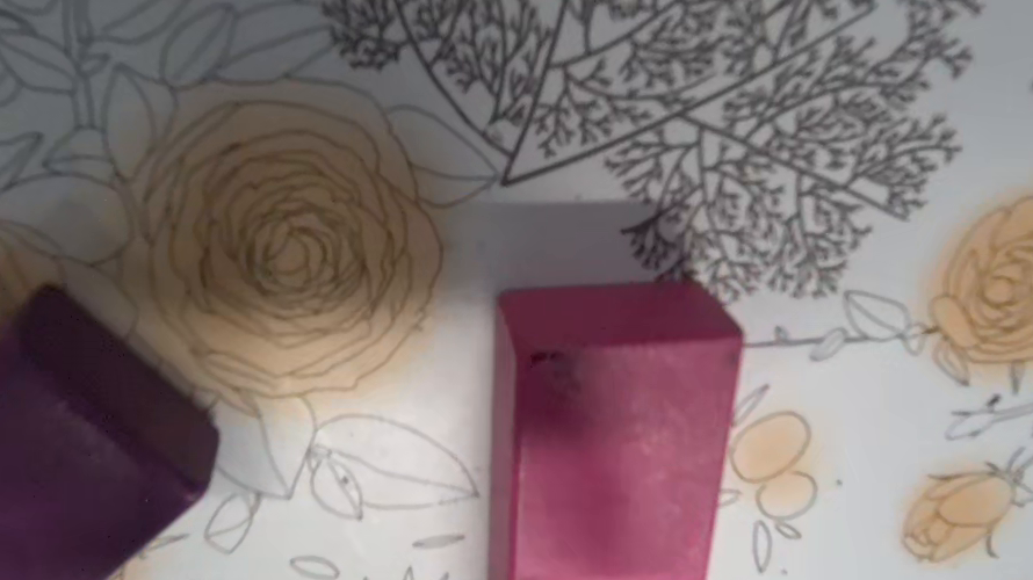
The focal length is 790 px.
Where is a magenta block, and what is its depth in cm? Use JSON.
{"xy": [615, 359], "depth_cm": 9.2}
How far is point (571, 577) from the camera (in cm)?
10.4
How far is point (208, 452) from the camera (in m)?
0.099
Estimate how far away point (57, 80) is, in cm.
8.8
